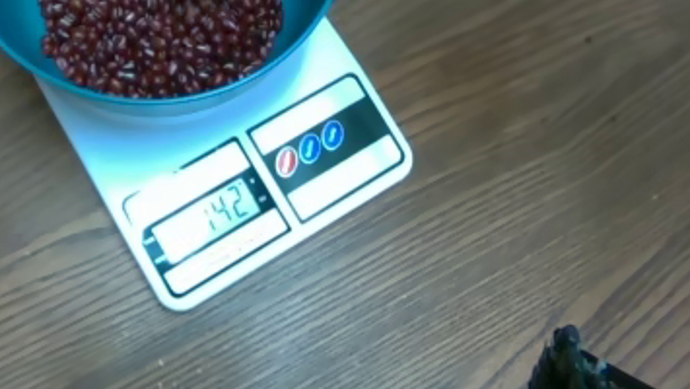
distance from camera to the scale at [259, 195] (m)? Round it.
About 0.32 m
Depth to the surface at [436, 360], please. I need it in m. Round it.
About 0.34 m
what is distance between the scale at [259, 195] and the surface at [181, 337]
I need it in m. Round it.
About 0.08 m
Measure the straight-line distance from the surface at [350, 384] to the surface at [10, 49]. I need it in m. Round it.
About 0.22 m
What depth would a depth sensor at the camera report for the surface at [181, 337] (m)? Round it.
About 0.31 m
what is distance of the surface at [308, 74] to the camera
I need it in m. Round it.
About 0.33 m
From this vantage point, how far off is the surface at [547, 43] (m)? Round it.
About 0.40 m
